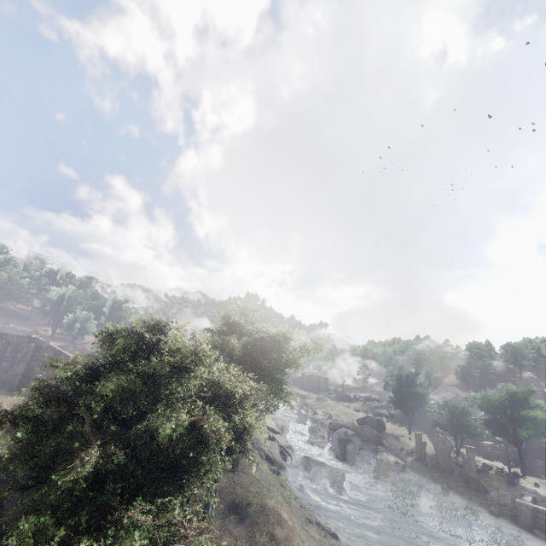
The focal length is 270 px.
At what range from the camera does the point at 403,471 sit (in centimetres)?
4050

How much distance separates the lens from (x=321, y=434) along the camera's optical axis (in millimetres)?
55531

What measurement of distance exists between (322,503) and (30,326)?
8285 centimetres

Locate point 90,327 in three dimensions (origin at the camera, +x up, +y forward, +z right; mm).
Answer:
(-11609, 58500, -39213)

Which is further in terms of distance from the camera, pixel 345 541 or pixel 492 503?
pixel 492 503

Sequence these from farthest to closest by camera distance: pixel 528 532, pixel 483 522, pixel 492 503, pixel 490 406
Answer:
pixel 490 406
pixel 492 503
pixel 483 522
pixel 528 532

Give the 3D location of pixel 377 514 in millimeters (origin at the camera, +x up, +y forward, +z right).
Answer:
(-27602, 31266, 11969)

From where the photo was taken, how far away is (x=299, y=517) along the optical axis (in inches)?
834

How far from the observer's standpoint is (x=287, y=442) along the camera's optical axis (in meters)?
41.8

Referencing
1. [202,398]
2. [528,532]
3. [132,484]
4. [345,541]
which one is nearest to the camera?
[132,484]

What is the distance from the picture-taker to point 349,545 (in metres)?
21.3

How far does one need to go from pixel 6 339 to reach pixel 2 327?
4325 centimetres

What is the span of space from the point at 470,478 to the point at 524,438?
1540cm

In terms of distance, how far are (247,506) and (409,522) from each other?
2573 centimetres

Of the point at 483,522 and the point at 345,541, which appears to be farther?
the point at 483,522

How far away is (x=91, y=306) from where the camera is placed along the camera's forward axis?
239ft

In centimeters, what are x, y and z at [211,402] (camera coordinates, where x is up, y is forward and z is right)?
(-492, 1038, -235)

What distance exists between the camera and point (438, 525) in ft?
98.8

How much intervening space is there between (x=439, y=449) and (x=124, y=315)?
246 feet

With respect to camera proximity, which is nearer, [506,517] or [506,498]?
[506,517]

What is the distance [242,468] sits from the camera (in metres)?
21.6

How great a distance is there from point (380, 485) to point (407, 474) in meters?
4.53

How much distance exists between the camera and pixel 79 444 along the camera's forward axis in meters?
7.00
